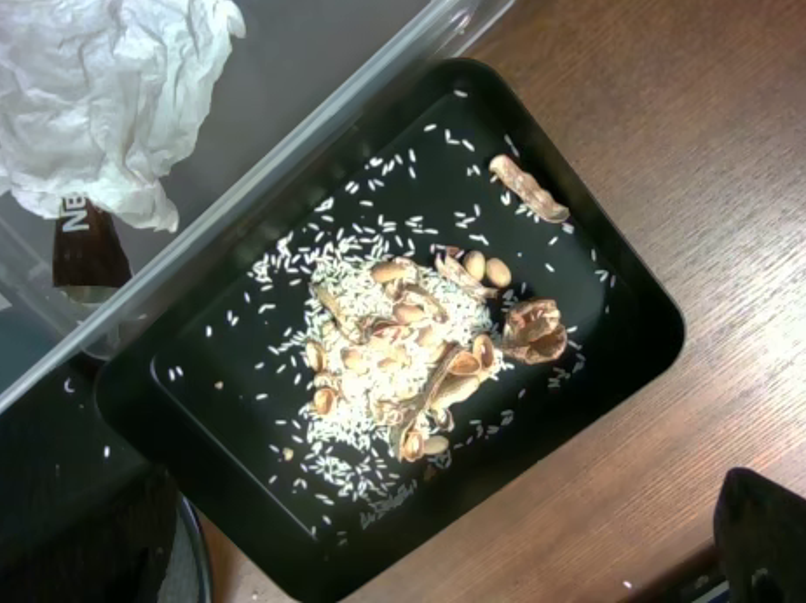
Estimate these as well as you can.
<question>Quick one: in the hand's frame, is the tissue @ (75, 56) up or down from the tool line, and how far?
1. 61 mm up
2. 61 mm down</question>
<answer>1</answer>
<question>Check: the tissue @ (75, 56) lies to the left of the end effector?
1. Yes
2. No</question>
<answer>1</answer>
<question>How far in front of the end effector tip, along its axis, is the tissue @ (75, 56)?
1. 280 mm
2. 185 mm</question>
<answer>2</answer>
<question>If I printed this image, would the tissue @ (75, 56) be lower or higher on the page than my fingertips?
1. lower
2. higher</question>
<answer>2</answer>
